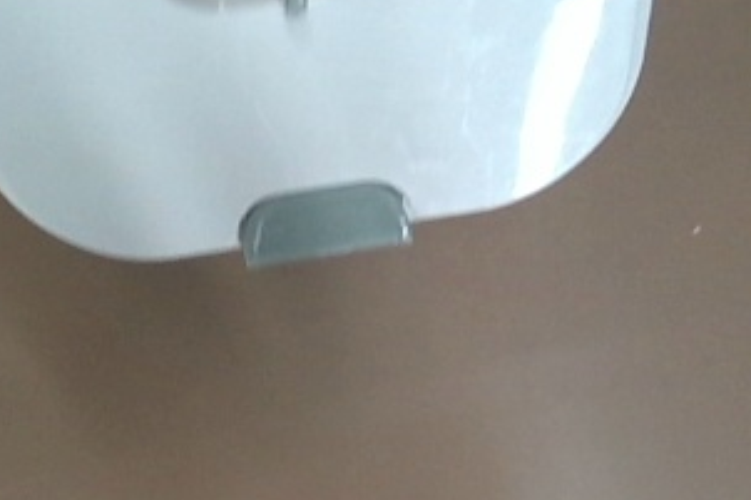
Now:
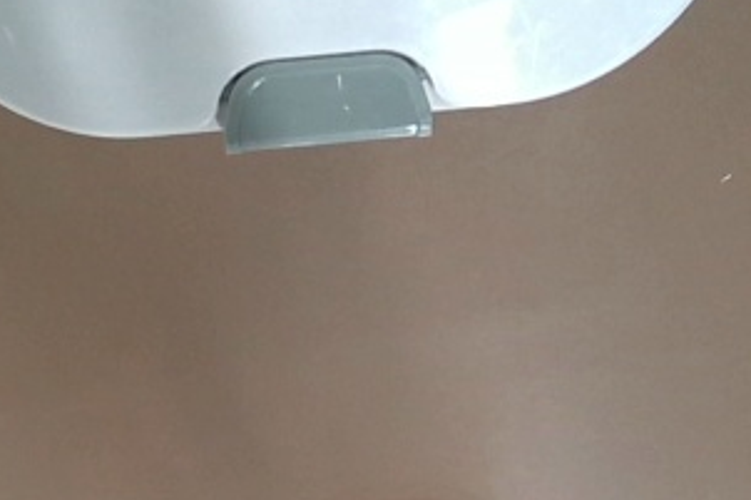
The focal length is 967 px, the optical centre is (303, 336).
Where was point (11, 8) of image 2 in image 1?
[72, 172]
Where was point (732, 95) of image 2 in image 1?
[693, 160]
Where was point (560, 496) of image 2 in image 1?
out of view
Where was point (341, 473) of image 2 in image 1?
out of view
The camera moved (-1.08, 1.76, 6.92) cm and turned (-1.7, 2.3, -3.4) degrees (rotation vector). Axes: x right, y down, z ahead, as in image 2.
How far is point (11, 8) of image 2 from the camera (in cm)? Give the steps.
Same point in image 1: (72, 172)
Lens distortion: small
Corrected for the turn = (72, 172) rotated by (1.7, -2.3, 3.4) degrees = (40, 126)
Shift in y = 126 - 8 = 118 px
Pixels from centre = 126 - 336 = -210 px
Depth = (focal length × move down - pixels from centre × move ahead) / shift = (967 × 1.76 - (-210) × 6.92) / 118 = (1701.92 - (-1453.2)) / 118 = 3155.12 / 118 = 26.7 cm
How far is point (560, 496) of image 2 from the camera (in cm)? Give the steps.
Same point in image 1: out of view, so can't triangulate
Depth by eye ≈ 74.0 cm
